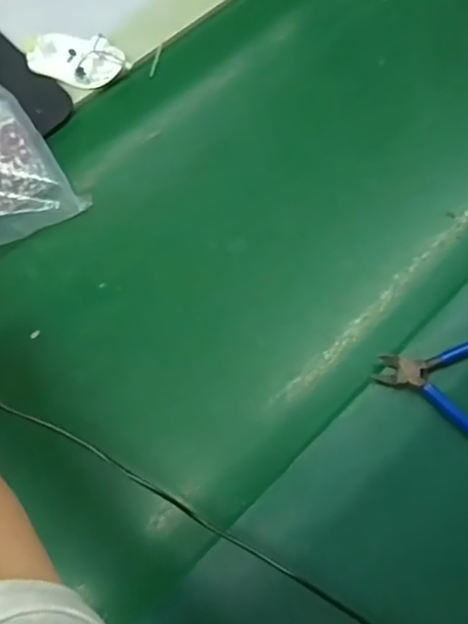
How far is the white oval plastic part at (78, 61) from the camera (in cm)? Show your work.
Endpoints: (26, 59), (130, 64)
Physical span ≈ 10.6 cm
Apparent span = √((130 - 26)² + (64 - 59)²) = 104 px
Focal length ≈ 530 px
Distance from the camera = focal length × physical span / apparent span = 530 × 10.6 / 104 = 54.0 cm
